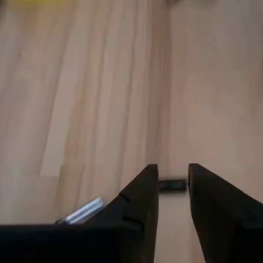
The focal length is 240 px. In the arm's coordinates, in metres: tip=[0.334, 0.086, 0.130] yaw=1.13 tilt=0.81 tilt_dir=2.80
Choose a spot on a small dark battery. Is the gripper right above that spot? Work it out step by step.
Small dark battery: pixel (172, 185)
Spot straight below the gripper: (180, 213)
Error right in the image ≈ -0.006 m
Error up in the image ≈ 0.024 m
Image right, in the arm's axes = (cos(yaw), sin(yaw)) = (cos(1.13), sin(1.13)) = (0.427, 0.904)
Image up, in the arm's axes = (-sin(yaw), cos(yaw)) = (-0.904, 0.427)
Move = error right × image right + error up × image up = -0.006 × (0.427, 0.904) + 0.024 × (-0.904, 0.427) = (-0.024, 0.005) m
New position = tip + move = (0.334, 0.086) + (-0.024, 0.005) = (0.310, 0.091) m
Distance to move = √((-0.024)² + 0.005²) = 0.025 m
Lined up (within 0.02 m)? 0.025 ≥ 0.02, so no
